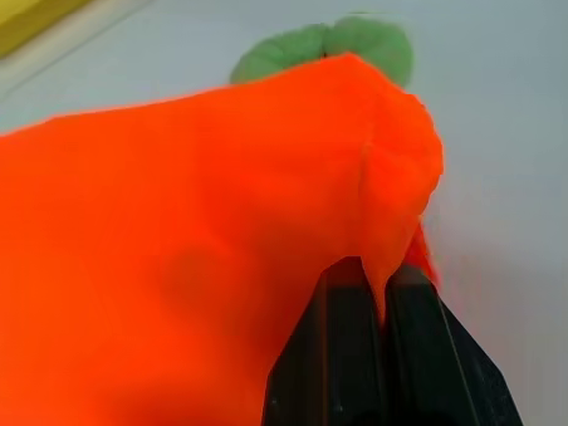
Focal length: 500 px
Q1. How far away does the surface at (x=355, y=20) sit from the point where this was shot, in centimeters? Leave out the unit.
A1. 24.1

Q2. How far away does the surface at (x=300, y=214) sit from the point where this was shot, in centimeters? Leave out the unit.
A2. 10.6

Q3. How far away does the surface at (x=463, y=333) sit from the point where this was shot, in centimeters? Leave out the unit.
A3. 6.7

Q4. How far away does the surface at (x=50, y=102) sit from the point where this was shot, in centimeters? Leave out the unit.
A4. 27.9

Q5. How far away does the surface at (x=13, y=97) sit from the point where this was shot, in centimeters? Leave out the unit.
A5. 29.3

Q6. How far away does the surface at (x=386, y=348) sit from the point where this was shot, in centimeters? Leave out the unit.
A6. 6.9

